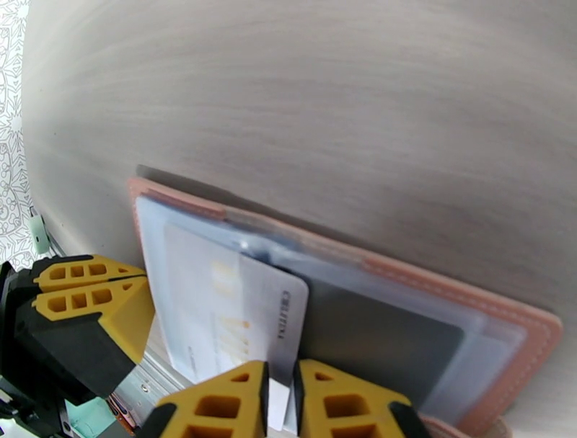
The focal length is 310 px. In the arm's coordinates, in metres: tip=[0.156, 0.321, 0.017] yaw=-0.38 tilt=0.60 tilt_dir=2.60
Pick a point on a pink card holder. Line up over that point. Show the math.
Pink card holder: pixel (446, 287)
Where the gripper would land: (297, 370)
Offset right in the image: about 0.036 m
Offset up in the image: about 0.041 m
Image right, in the arm's axes = (cos(yaw), sin(yaw)) = (cos(-0.38), sin(-0.38)) = (0.929, -0.371)
Image up, in the arm's axes = (-sin(yaw), cos(yaw)) = (0.371, 0.929)
Move = offset right * image right + offset up * image up = 0.036 * (0.929, -0.371) + 0.041 * (0.371, 0.929) = (0.049, 0.025) m
Target = tip + move = (0.156, 0.321) + (0.049, 0.025) = (0.205, 0.346) m
Length of the move = sqrt(0.049^2 + 0.025^2) = 0.055 m
Lined up already (within 0.02 m)? 0.055 >= 0.02, so no
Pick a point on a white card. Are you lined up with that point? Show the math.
White card: pixel (224, 318)
Where the gripper would land: (297, 370)
Offset right in the image: about -0.030 m
Offset up in the image: about 0.010 m
Image right, in the arm's axes = (cos(yaw), sin(yaw)) = (cos(-0.38), sin(-0.38)) = (0.929, -0.371)
Image up, in the arm's axes = (-sin(yaw), cos(yaw)) = (0.371, 0.929)
Move = offset right * image right + offset up * image up = -0.030 * (0.929, -0.371) + 0.010 * (0.371, 0.929) = (-0.024, 0.020) m
Target = tip + move = (0.156, 0.321) + (-0.024, 0.020) = (0.132, 0.341) m
Length of the move = sqrt((-0.024)^2 + 0.020^2) = 0.031 m
Lined up (within 0.02 m)? 0.031 >= 0.02, so no
